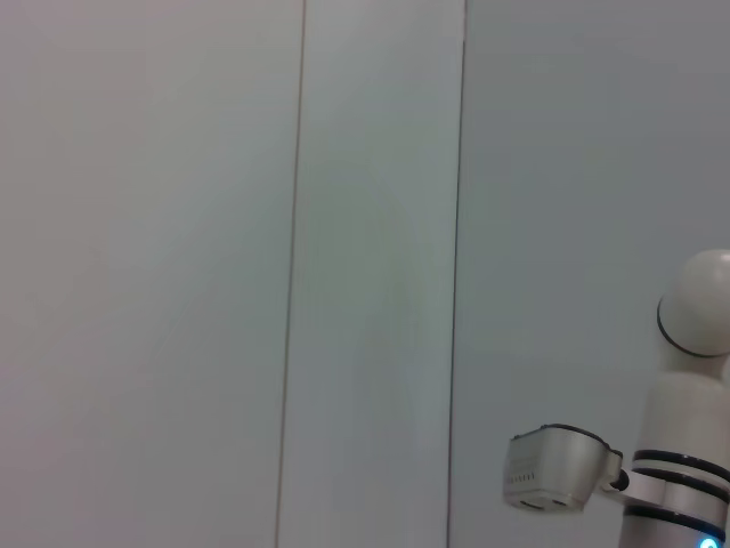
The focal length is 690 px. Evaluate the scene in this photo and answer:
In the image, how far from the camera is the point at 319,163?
66.8 cm

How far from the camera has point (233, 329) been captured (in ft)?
1.83

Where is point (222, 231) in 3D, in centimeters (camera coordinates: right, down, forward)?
(-10.6, -3.6, 54.8)

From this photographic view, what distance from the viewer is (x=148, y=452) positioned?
19.08 inches

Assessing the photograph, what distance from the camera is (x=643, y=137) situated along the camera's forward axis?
0.86 metres

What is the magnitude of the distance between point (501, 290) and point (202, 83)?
52.6cm

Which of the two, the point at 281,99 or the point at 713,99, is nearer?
the point at 281,99

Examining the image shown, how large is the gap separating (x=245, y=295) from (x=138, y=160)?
0.15 meters

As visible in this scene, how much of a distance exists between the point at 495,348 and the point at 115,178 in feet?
1.95

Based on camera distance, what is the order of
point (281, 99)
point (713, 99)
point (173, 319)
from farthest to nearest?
1. point (713, 99)
2. point (281, 99)
3. point (173, 319)

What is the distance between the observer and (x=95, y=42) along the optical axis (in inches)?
17.57

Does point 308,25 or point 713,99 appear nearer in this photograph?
point 308,25

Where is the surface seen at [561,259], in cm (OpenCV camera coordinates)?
(26.1, -2.2, 89.0)

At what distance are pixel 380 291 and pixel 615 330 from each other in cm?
30.2

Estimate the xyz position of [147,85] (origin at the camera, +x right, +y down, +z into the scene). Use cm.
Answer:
(-14.5, -13.3, 48.3)

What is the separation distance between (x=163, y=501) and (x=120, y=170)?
9.20 inches

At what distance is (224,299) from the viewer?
1.801 feet

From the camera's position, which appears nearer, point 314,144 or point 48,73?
point 48,73

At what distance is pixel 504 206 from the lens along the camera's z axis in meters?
0.93

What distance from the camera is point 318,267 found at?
2.187 ft

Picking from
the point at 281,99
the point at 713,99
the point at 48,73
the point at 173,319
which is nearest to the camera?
the point at 48,73

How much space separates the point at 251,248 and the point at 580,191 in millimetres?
490

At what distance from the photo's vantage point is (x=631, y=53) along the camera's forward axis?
0.88 m
